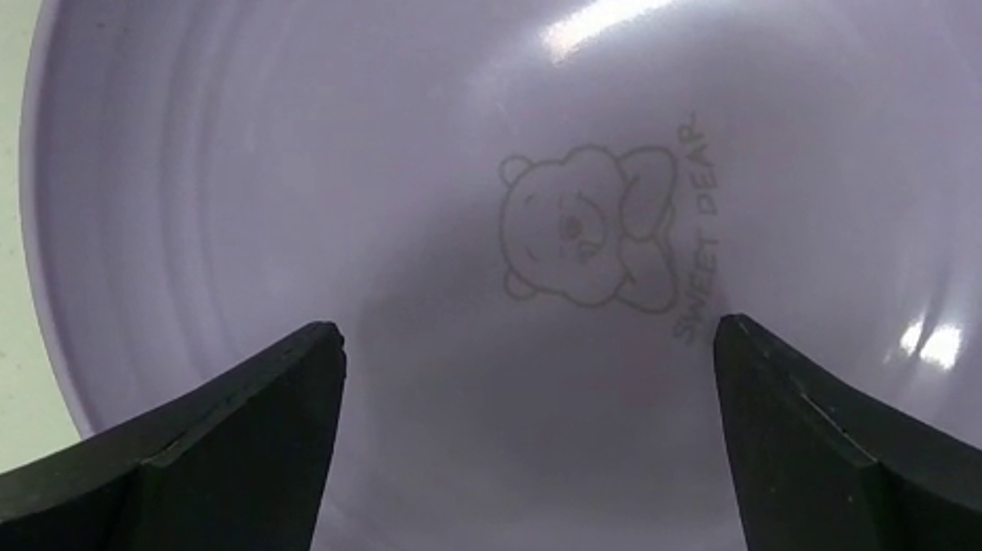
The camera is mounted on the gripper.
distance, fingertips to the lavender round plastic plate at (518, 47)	52 millimeters
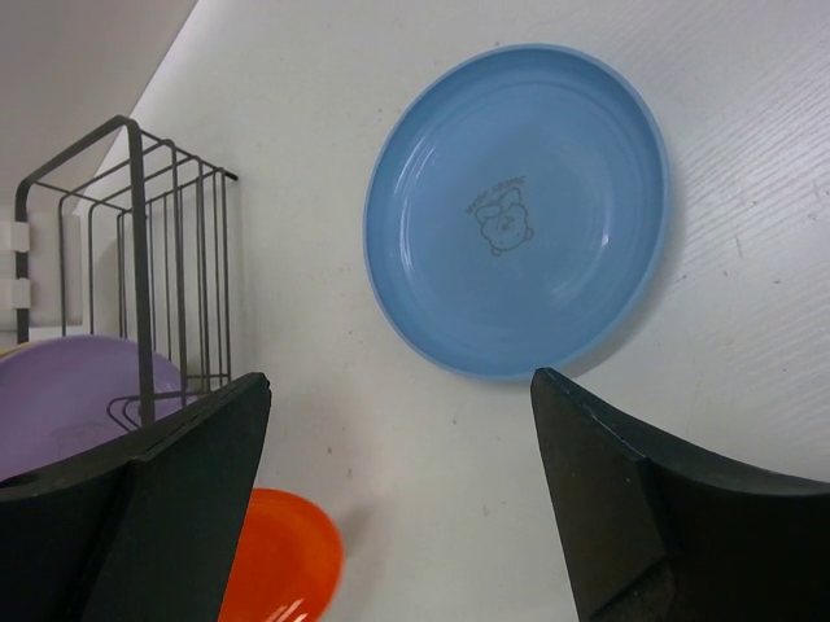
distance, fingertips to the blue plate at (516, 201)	205 millimeters
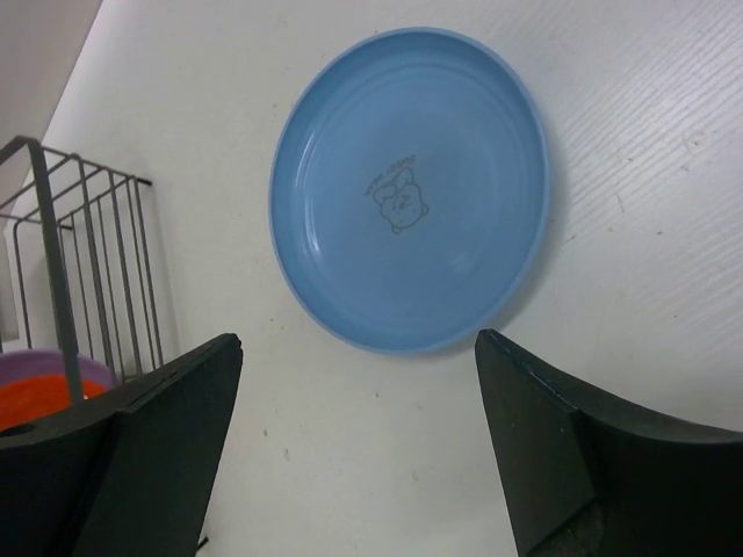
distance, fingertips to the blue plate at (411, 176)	175 millimeters
